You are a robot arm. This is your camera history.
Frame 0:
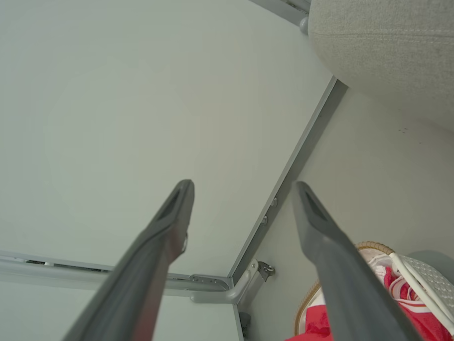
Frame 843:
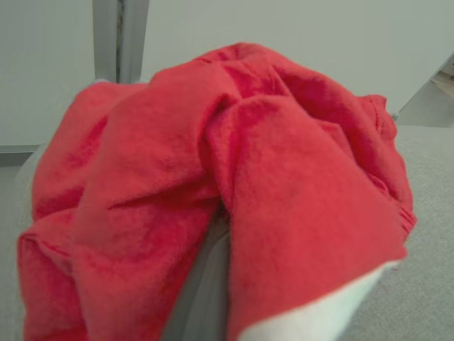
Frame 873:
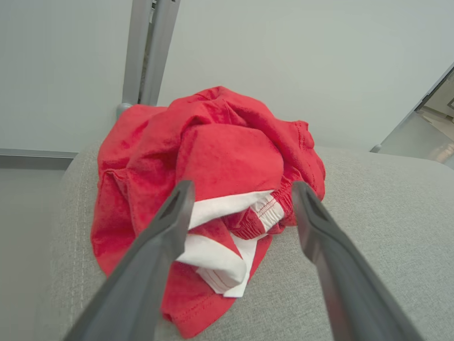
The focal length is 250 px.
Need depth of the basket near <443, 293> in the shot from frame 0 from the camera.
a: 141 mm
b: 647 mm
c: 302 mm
c: 302 mm
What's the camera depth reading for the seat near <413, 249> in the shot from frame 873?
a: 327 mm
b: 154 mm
a: 327 mm
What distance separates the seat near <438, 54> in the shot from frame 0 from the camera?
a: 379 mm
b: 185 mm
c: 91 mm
b: 185 mm
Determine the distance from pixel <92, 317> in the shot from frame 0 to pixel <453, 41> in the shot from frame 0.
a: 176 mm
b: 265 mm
b: 265 mm
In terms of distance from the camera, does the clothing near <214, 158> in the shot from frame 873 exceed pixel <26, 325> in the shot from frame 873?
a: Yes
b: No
b: No
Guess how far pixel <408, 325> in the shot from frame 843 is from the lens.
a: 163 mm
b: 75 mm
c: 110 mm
a: 163 mm
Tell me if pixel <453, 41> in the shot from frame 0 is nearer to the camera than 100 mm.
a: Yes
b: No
b: No
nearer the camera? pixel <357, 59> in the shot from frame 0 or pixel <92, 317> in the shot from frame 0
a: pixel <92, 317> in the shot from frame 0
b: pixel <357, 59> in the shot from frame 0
a: pixel <92, 317> in the shot from frame 0
